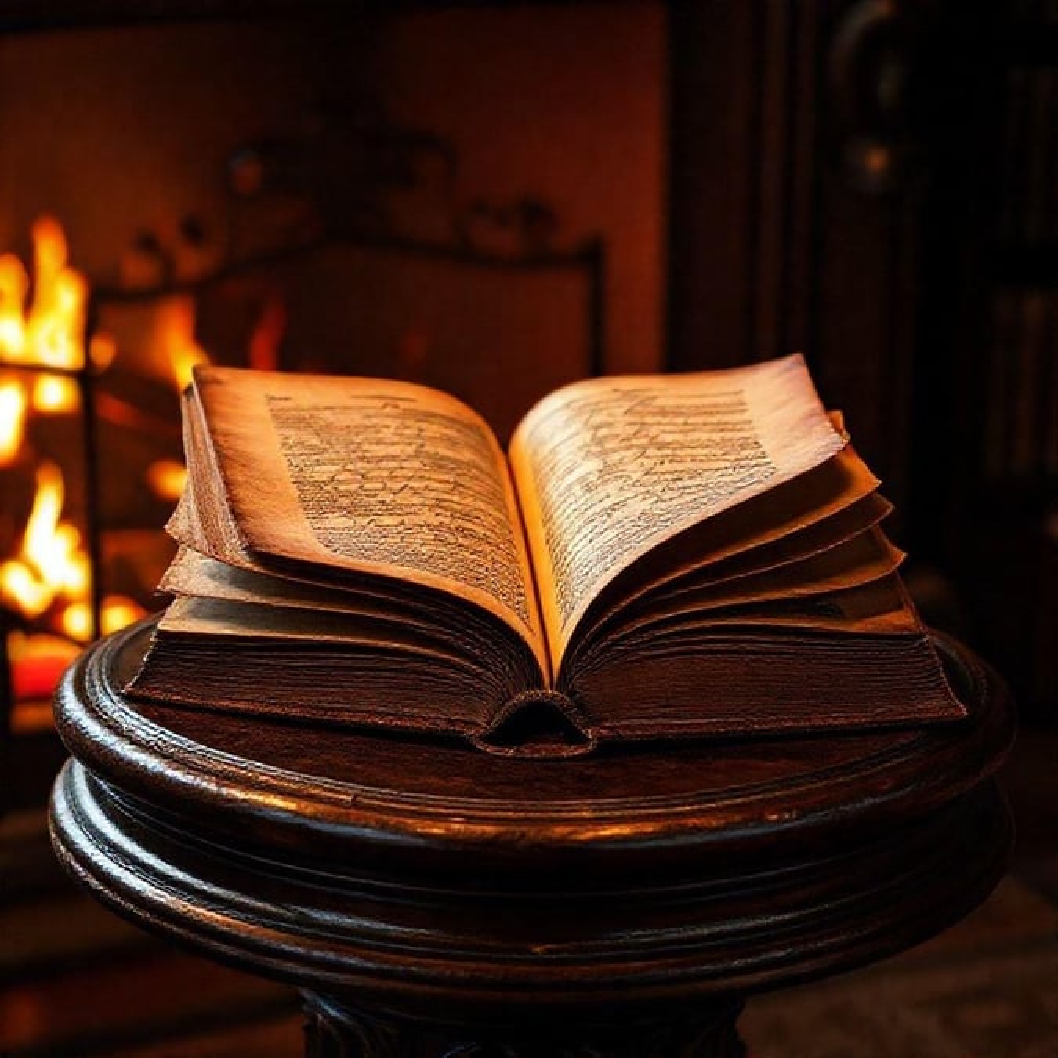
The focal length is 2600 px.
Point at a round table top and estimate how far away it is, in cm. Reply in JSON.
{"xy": [524, 848], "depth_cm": 100.2}
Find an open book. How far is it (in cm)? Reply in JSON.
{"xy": [536, 563], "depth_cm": 118.7}
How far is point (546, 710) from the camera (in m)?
1.106
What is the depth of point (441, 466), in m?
1.205
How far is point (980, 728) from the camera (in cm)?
111.7
